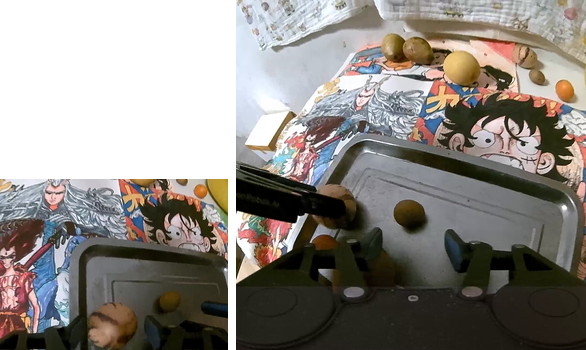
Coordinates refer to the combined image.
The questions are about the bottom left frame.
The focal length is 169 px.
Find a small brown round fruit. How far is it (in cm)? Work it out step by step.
Location: (170, 301)
Opposite edges: (167, 291), (172, 311)
Size in the image = √((172 − 167)² + (311 − 291)²) = 21 px
Real size ≈ 2.7 cm
Distance = focal length × real size ÷ size in the image = 169 × 2.7 ÷ 21 = 21.7 cm
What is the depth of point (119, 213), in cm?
24.8
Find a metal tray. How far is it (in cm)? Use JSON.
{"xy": [158, 256], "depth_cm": 24.0}
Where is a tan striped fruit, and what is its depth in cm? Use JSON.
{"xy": [113, 324], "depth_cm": 15.3}
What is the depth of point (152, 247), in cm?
23.3
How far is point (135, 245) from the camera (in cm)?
22.6
